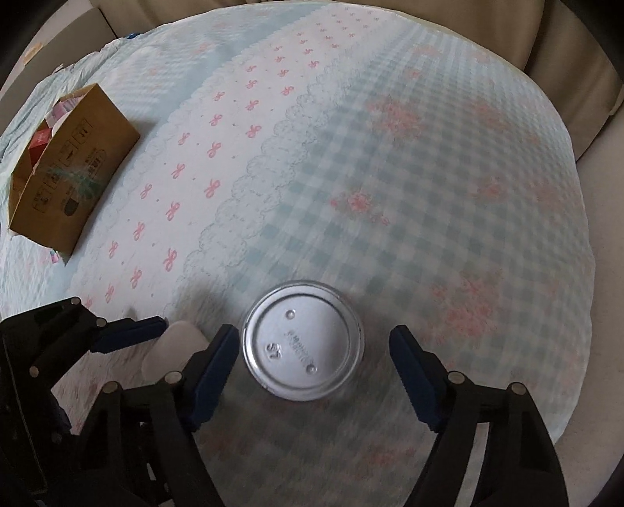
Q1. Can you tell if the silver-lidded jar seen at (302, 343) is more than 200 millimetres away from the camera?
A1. Nope.

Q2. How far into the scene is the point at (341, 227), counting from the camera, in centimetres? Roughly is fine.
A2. Maybe 14 centimetres.

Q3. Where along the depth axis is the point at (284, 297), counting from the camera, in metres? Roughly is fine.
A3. Somewhere near 0.10 metres.

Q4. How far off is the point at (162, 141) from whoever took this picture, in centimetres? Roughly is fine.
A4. The point at (162, 141) sits about 18 centimetres away.

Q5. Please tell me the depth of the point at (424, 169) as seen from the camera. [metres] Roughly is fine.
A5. The point at (424, 169) sits about 0.14 metres away.

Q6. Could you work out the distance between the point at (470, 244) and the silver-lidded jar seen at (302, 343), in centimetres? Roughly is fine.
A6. About 12 centimetres, straight-line.

